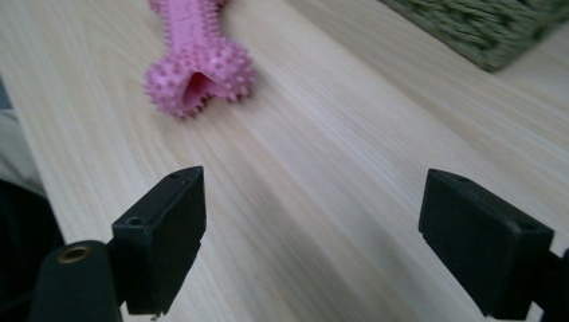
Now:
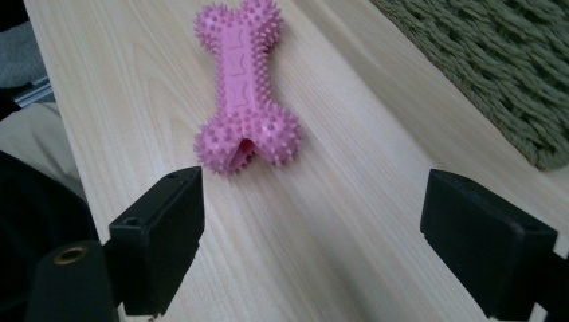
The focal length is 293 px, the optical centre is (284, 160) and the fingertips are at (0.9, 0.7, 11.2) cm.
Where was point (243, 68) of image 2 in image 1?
[189, 13]
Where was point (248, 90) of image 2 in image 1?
[196, 30]
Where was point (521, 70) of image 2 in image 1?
out of view
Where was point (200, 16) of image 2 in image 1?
out of view
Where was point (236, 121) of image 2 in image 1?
[184, 56]
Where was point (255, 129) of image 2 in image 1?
[204, 60]
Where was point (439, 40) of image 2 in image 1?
out of view
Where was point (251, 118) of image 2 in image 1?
[199, 52]
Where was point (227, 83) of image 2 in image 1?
[174, 27]
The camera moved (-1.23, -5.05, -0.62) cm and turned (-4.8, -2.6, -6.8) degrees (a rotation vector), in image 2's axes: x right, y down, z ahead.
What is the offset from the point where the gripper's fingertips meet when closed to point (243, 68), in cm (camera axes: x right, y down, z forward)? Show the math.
In image 1: (189, 13)
Lens distortion: small
With the camera's turn undone = (189, 13) rotated by (4.8, 2.6, 6.8) degrees = (219, -27)
Disparity in y = -27 - 68 = -95 px
Pixels from centre = -27 - 160 = -187 px
Depth = (focal length * move down - pixels from centre * move ahead) / disparity = (293 * (-5.05) - (-187) * (-0.62)) / (-95) = (-1479.65 - 115.94) / (-95) = -1595.59 / (-95) = 16.8 cm
Right of the camera = (x - centre x) * depth / focal length = (243 - 284) * 16.8 / 293 = -2.4 cm
Down from the camera = (y - centre y) * depth / focal length = (68 - 160) * 16.8 / 293 = -5.3 cm
Offset = (right, down, depth) - fingertips = (-2.4, -5.3, 16.8) - (0.9, 0.7, 11.2) = (-3.3, -6.0, 5.6) cm
Is that point where the fingertips would close? no
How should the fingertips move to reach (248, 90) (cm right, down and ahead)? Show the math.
In image 1: (196, 30)
Lens distortion: small
With the camera's turn undone = (196, 30) rotated by (4.8, 2.6, 6.8) degrees = (225, -8)
Disparity in y = -8 - 90 = -98 px
Pixels from centre = -8 - 160 = -168 px
Depth = (focal length * move down - pixels from centre * move ahead) / disparity = (293 * (-5.05) - (-168) * (-0.62)) / (-98) = (-1479.65 - 104.16) / (-98) = -1583.81 / (-98) = 16.2 cm
Right of the camera = (x - centre x) * depth / focal length = (248 - 284) * 16.2 / 293 = -2.0 cm
Down from the camera = (y - centre y) * depth / focal length = (90 - 160) * 16.2 / 293 = -3.9 cm
Offset = (right, down, depth) - fingertips = (-2.0, -3.9, 16.2) - (0.9, 0.7, 11.2) = (-2.9, -4.6, 5.0) cm
Is that point where the fingertips would close? no
